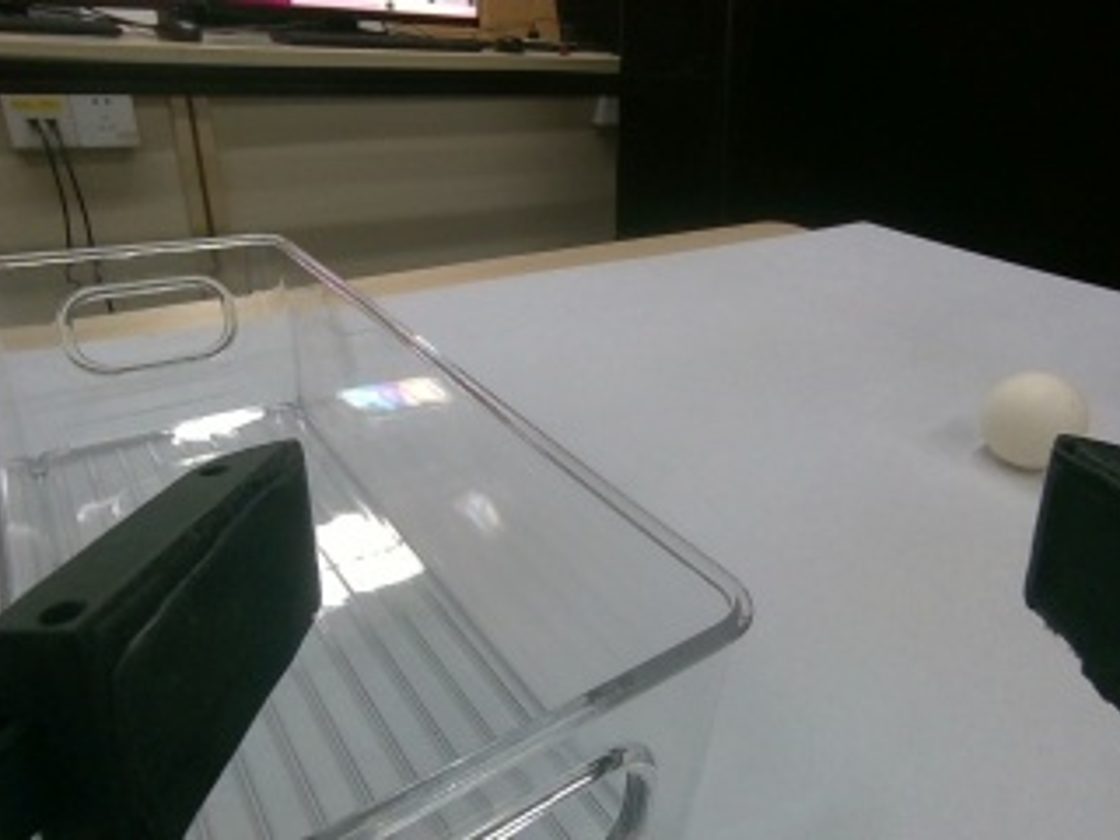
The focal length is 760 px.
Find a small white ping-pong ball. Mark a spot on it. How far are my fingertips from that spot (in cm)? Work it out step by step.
Where the fingertips would meet: pixel (660, 471), depth ≈ 11.4 cm
Small white ping-pong ball: pixel (1034, 411), depth ≈ 30.1 cm
Ahead = object depth − fingertip depth = 30.1 − 11.4 = 18.7 cm
Right of the fingertips ≈ 16.5 cm
Down from the fingertips ≈ -1.1 cm
Straight-line distance = √(ahead² + right² + down²) = √(18.7² + 16.5² + (-1.1)²) = 25.0 cm
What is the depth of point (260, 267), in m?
0.29
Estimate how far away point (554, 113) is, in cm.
175.8
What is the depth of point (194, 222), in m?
1.39
